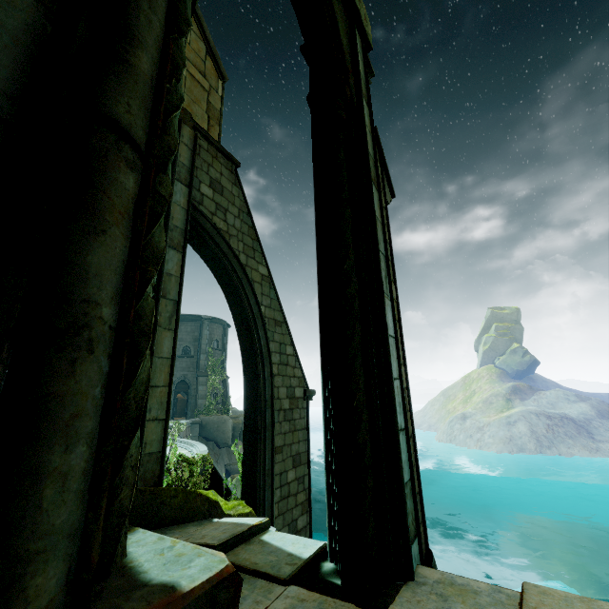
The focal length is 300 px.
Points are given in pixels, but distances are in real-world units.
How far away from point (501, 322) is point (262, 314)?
76.0 meters

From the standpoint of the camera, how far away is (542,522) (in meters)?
26.8

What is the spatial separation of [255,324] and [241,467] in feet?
12.1

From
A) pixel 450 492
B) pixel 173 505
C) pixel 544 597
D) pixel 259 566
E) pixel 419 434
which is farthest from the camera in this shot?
pixel 419 434

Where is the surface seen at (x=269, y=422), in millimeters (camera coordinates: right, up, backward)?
(-877, -2991, -7688)

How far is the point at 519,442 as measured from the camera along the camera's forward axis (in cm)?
3562

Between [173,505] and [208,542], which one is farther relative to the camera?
[173,505]

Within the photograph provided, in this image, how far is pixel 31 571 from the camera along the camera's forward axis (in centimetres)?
61

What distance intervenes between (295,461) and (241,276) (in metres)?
5.16

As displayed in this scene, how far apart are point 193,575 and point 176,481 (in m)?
6.12

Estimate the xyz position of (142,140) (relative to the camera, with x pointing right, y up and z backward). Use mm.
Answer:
(-555, 561, -1041)

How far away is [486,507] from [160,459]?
36.1 metres

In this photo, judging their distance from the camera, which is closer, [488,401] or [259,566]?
[259,566]

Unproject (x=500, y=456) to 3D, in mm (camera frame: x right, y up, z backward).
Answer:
(22477, -17445, -35000)

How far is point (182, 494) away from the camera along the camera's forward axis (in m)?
4.14

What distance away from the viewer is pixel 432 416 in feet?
214

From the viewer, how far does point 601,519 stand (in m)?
24.9

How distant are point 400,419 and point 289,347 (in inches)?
236

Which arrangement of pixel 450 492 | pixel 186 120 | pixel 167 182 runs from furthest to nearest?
pixel 450 492 > pixel 186 120 > pixel 167 182

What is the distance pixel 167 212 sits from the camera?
19.4 ft

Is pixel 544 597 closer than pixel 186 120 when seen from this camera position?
Yes

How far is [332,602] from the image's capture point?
227cm

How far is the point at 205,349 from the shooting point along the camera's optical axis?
2983cm
